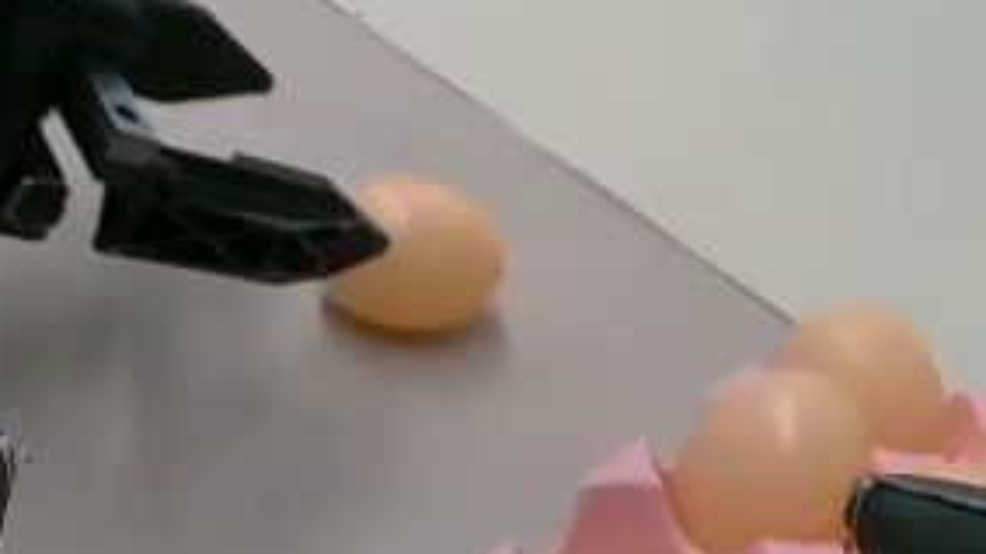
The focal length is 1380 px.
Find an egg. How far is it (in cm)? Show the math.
Pixel: (416, 256)
Endpoints: (396, 336), (442, 187)
Size in pixels = √((442 - 396)² + (336 - 187)²) = 156 px
Physical size ≈ 4.0 cm
Distance from the camera = focal length × physical size / size in pixels = 1380 × 4.0 / 156 = 35.4 cm
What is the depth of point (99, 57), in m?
0.295
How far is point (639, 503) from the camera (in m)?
0.284
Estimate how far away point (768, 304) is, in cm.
40.0
